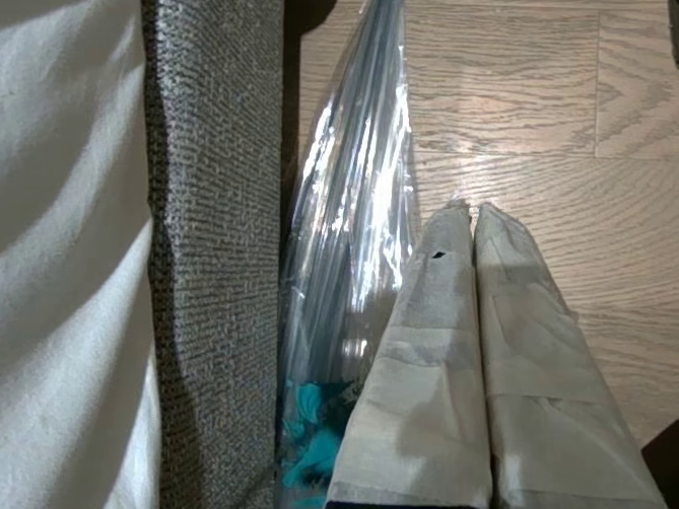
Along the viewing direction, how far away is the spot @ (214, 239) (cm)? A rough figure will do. 34
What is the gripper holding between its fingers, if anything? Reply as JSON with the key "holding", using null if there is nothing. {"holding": null}
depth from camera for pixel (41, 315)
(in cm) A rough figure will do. 20
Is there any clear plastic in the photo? Yes, there is clear plastic.
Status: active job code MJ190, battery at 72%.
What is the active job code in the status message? The active job code is MJ190.
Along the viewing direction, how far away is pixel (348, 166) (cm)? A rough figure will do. 56
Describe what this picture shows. Two pale, fabric-like gripper fingers point over a wood floor beside a shiny clear plastic wrapping with a teal print, with grey woven fabric and smooth white cloth to the left.
